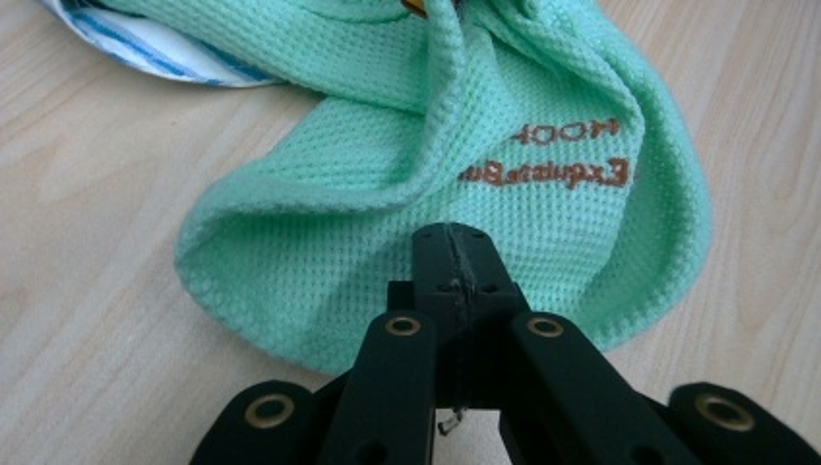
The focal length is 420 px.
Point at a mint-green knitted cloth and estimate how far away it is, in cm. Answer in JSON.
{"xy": [494, 123], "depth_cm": 10.3}
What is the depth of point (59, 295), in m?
0.10
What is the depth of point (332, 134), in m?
0.10
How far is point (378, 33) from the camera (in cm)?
11.2
